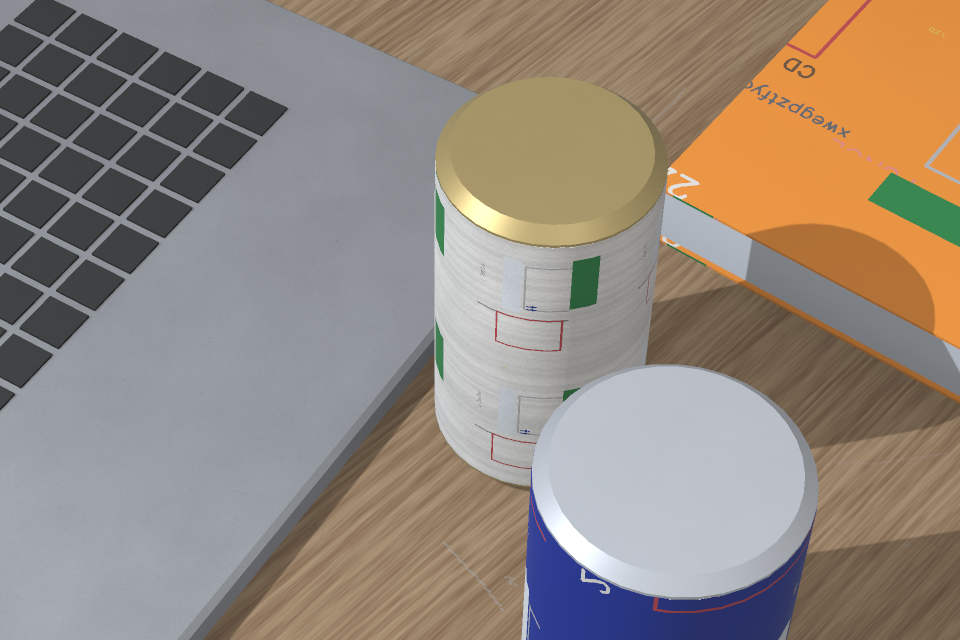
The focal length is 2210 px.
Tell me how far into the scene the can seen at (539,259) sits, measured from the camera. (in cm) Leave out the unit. 60.8
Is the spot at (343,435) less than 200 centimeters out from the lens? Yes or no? Yes
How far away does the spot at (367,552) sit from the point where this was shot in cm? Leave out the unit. 67.9
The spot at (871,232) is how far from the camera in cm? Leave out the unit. 73.4
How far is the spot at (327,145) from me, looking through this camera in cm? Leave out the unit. 77.4
